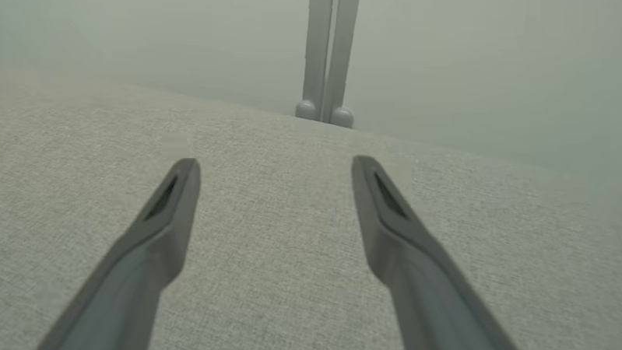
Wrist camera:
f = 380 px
What's the camera depth reading for the grey post at (344,15)? Roughly is fine. Use a full sentence.
Answer:
The grey post at (344,15) is at a depth of 61 cm.
Distance of the spot at pixel (314,310) from camera < 11 cm? Answer yes or no.
Answer:
No
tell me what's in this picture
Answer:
a gripper's two grey fingers reach out over a bare, speckled grey surface, with a pair of grey bars and a plain pale background behind it.
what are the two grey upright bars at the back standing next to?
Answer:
they're right next to each other, at the far edge of the speckled grey surface.
Any idea how far the grey post at (344,15) is from the spot at pixel (395,134)? Roughly is fine. Reply in plain English.
Answer:
Straight-line distance, the grey post at (344,15) to the spot at pixel (395,134): 23 cm.
The spot at pixel (469,131) is how far from the camera? Roughly is fine. Use a full sentence.
Answer:
The spot at pixel (469,131) lies at roughly 67 cm from the camera.
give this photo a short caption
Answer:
open gripper over an empty grey surface
